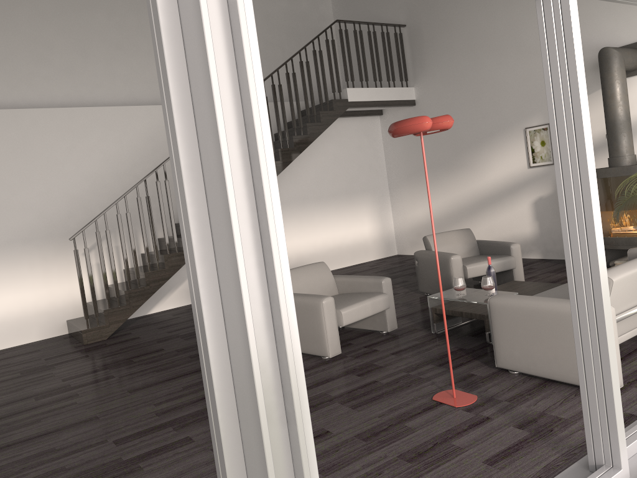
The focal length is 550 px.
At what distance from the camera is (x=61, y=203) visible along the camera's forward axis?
24.1 ft

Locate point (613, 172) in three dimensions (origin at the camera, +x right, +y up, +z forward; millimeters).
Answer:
(3386, 515, 6323)

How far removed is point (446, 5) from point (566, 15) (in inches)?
281

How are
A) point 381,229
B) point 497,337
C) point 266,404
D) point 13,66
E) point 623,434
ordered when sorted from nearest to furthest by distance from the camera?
point 266,404 → point 623,434 → point 497,337 → point 13,66 → point 381,229

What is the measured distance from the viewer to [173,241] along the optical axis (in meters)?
7.21

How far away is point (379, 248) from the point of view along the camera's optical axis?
10427 millimetres

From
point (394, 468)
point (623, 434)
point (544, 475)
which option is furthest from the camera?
point (394, 468)

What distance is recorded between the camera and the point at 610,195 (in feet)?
21.0

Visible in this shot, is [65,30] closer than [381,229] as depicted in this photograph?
Yes

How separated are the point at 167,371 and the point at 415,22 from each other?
7.18 meters

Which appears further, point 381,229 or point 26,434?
point 381,229

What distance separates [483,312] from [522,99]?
451cm

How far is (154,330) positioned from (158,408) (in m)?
2.88

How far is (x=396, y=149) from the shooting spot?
33.7ft

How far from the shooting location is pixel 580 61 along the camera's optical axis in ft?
7.51

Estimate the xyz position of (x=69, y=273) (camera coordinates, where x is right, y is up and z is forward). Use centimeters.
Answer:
(-334, -75, 738)

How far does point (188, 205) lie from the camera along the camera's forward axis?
1.40 meters

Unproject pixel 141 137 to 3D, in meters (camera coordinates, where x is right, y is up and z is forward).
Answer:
(-2.56, 1.16, 7.99)

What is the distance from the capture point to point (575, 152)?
2.33m

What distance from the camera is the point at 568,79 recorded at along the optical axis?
2.32m

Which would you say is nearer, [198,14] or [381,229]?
[198,14]

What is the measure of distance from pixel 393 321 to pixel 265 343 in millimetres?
3946

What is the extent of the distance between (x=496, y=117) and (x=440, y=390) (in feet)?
18.8
